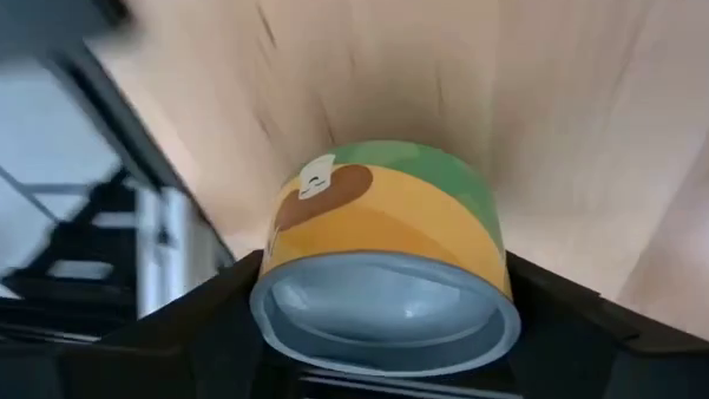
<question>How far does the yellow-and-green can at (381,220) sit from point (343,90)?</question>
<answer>1.6 inches.</answer>
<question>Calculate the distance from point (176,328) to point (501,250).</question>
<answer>2.6 inches.</answer>
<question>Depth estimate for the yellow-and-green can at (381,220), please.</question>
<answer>2.9 inches.</answer>
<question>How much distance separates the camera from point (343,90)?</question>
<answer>3.8 inches.</answer>
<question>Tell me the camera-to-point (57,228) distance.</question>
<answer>6.9 inches.</answer>
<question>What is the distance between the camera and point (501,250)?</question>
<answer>3.3 inches.</answer>
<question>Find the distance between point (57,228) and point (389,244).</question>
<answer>7.2 inches.</answer>
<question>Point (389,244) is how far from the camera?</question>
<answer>2.7 inches.</answer>
